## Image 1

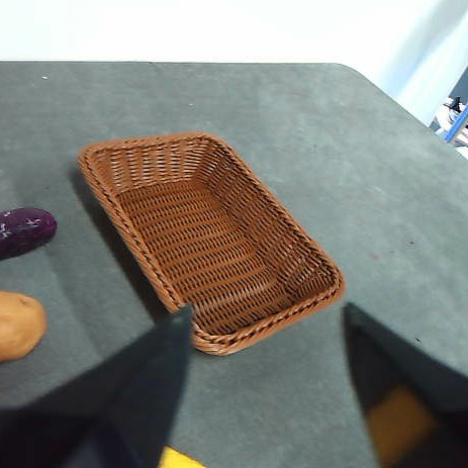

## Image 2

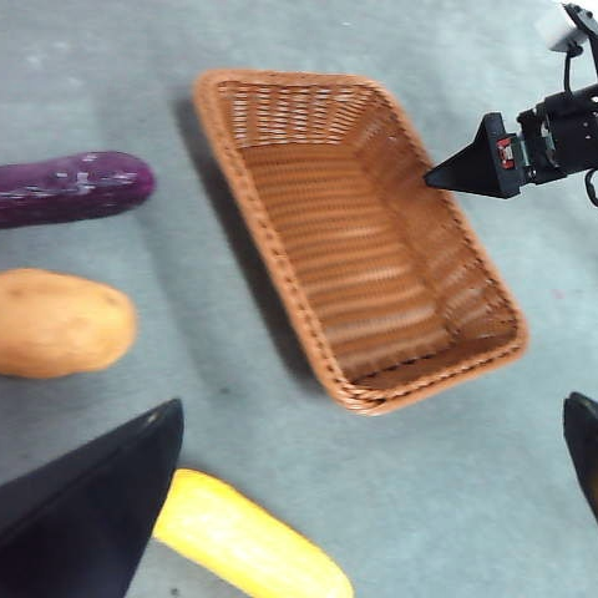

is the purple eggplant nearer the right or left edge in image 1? left
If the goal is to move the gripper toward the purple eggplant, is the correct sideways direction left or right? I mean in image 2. left
